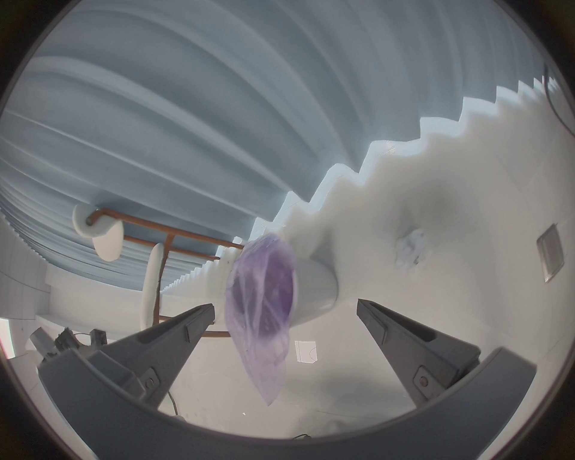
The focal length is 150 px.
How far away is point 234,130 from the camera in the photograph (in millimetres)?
323

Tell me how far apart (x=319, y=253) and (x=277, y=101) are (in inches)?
18.63

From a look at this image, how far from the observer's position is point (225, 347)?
26.03 inches

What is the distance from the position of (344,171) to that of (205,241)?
65.5cm

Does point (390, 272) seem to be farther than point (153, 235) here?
No

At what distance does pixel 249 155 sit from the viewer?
37.0 cm

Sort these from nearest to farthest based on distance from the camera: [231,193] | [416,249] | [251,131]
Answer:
1. [416,249]
2. [251,131]
3. [231,193]

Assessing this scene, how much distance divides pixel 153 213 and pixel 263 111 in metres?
0.54

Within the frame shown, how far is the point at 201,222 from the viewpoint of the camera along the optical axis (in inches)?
24.18

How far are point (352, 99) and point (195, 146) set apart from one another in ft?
1.54

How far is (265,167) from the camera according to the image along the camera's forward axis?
1.344ft

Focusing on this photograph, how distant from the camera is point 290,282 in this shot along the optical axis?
27.7 centimetres

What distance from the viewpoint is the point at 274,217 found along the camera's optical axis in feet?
2.22

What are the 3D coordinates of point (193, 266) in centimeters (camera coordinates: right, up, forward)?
(-72.2, -28.1, 106.7)

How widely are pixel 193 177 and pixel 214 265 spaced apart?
0.73m

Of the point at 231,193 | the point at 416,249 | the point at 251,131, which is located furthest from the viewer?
the point at 231,193

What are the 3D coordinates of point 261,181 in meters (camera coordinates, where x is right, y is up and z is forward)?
(-0.097, 0.186, 0.570)

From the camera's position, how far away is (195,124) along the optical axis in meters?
0.28

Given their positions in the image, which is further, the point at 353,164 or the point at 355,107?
the point at 353,164

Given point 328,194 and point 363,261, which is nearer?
point 363,261

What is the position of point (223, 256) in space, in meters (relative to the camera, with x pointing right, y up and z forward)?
(-0.408, -0.167, 0.948)

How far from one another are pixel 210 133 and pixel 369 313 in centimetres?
42.4

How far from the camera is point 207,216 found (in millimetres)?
620
